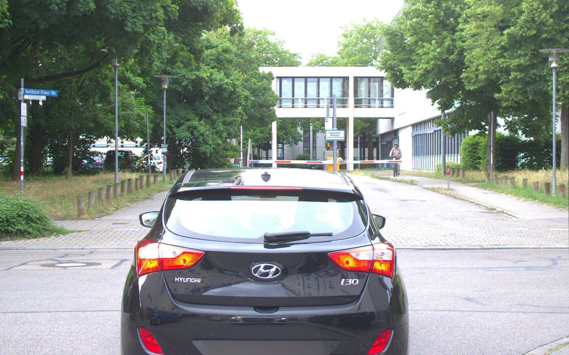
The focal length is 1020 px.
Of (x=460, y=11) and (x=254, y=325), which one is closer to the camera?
(x=254, y=325)

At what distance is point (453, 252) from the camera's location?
1720 centimetres

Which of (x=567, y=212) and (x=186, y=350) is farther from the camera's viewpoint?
(x=567, y=212)

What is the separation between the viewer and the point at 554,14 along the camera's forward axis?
117 feet

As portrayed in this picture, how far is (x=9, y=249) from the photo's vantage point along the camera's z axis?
17617 millimetres

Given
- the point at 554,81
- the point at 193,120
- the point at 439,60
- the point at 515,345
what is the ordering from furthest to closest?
1. the point at 193,120
2. the point at 439,60
3. the point at 554,81
4. the point at 515,345

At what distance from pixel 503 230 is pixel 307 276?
1563cm

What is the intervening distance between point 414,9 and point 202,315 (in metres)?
37.8

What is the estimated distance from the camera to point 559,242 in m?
18.9

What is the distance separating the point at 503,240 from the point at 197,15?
47.2ft

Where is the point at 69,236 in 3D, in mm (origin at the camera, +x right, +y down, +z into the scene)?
(-4125, 1206, 19657)

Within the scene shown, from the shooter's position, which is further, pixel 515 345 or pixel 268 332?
pixel 515 345

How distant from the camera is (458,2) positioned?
42768 mm

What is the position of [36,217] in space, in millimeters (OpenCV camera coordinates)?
(-4713, 836, 19425)

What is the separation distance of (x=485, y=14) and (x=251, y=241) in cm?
3545

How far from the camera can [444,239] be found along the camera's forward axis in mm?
19068

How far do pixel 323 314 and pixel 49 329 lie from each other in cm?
420

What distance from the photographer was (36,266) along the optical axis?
1472 cm

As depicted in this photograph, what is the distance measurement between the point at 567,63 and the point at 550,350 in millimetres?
29389

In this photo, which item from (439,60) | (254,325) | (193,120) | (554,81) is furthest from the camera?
(193,120)

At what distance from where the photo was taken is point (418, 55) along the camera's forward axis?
1774 inches

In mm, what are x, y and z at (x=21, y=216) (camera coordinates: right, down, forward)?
(-4923, 803, 19158)

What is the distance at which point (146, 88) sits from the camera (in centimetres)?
5034
